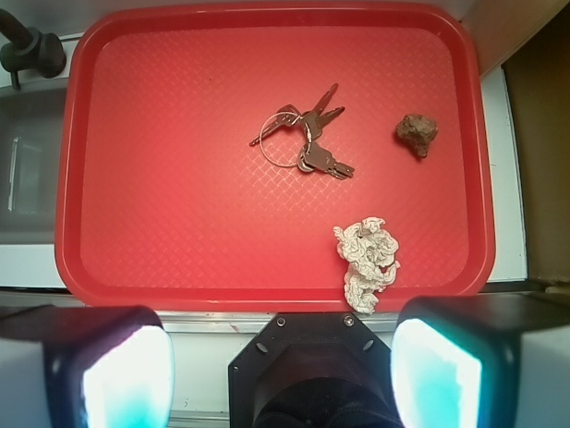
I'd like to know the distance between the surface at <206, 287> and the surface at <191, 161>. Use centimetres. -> 12.3 cm.
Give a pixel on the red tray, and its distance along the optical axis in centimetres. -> <268, 299>, 26.9 cm
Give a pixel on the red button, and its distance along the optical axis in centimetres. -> Not found.
